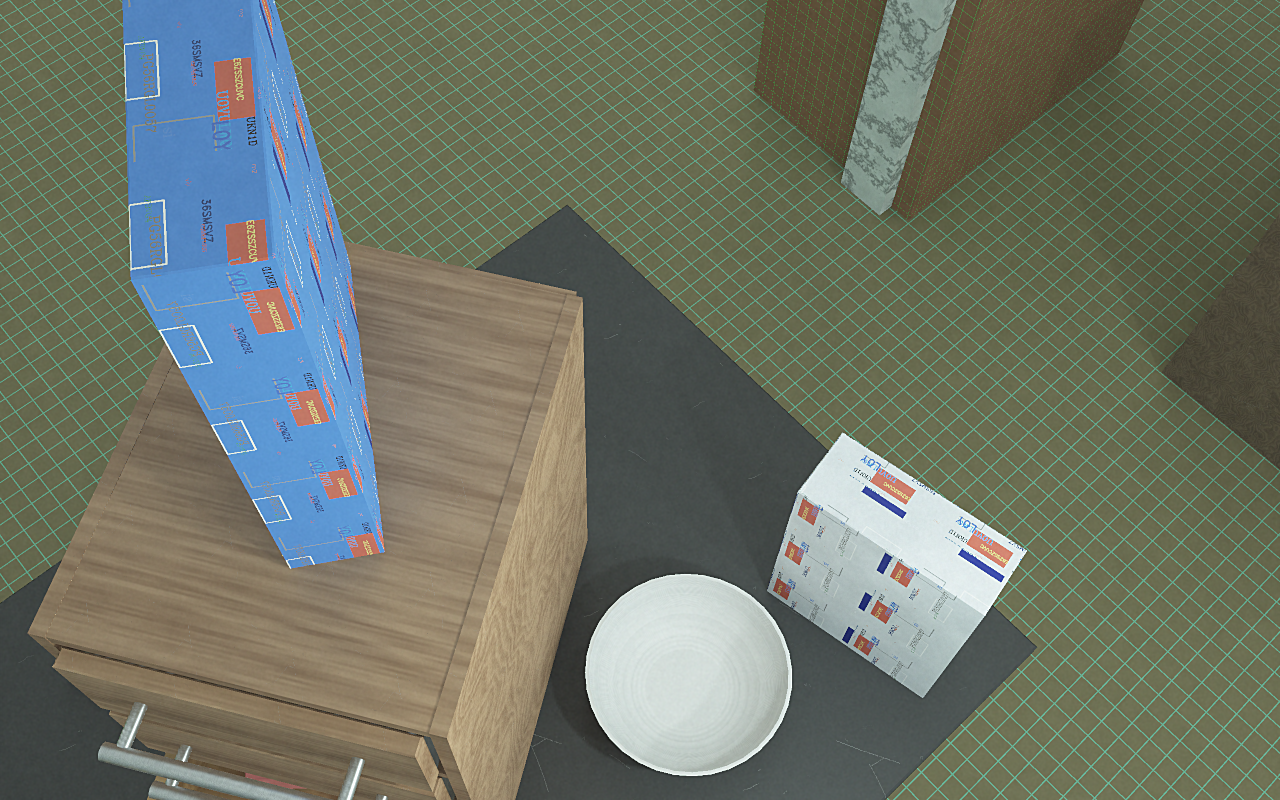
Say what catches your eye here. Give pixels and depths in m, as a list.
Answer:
- bowl (688, 675): 1.141 m

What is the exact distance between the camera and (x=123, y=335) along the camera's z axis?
2258mm

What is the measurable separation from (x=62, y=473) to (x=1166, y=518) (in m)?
1.743

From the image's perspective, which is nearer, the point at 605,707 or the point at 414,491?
the point at 414,491

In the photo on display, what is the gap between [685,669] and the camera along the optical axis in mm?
1143

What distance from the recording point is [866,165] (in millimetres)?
2348

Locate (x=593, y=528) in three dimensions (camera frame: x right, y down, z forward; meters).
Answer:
(-0.041, 0.114, 1.206)

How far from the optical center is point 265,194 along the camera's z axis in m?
0.520

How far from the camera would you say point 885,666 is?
1.140 metres

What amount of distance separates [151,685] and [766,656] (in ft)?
1.769

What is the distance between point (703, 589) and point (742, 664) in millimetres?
71

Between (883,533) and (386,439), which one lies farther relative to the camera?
(883,533)

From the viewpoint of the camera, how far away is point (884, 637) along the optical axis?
1.096 m

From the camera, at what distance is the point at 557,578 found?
3.426 feet

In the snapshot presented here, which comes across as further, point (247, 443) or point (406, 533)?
point (406, 533)

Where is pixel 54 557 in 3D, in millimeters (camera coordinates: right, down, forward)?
(-892, 240, 2071)

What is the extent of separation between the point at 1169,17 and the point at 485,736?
233.6 cm

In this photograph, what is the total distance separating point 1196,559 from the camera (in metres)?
2.119
